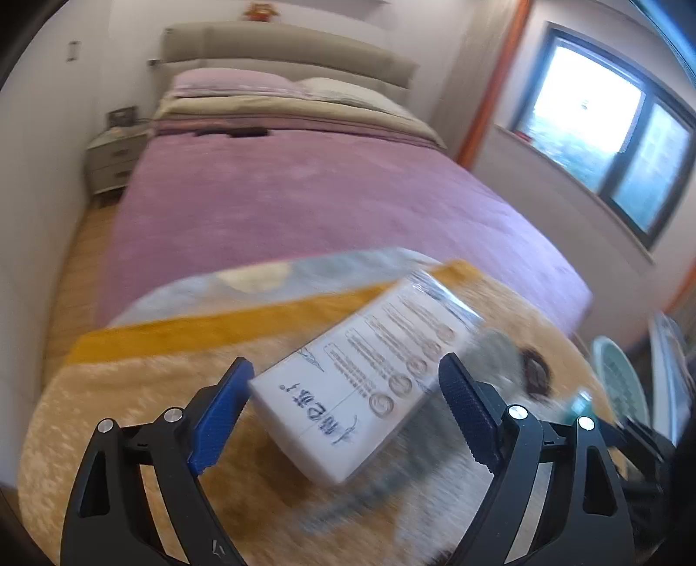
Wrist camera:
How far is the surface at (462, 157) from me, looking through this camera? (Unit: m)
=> ~1.974 m
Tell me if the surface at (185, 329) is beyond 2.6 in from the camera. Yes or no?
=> Yes
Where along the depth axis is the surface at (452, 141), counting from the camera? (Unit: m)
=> ~1.981 m
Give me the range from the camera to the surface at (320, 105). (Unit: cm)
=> ~111.4 cm
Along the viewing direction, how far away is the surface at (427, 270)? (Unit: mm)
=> ~241 mm
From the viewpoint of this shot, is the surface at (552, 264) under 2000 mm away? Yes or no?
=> Yes
